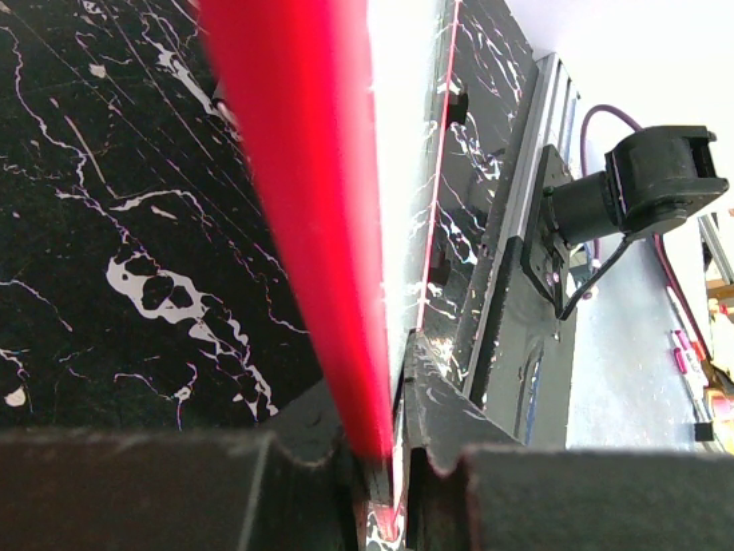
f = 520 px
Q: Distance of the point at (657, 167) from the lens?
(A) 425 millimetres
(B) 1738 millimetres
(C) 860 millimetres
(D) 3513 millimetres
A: A
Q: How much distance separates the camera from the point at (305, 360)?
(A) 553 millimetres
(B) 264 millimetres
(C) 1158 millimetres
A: B
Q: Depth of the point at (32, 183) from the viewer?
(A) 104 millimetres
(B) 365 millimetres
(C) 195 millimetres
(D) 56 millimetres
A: C
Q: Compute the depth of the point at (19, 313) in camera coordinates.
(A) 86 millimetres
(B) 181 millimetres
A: B
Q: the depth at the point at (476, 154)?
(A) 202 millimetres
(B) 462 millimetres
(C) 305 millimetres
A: B
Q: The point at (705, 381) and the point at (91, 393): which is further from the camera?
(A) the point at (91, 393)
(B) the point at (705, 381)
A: B
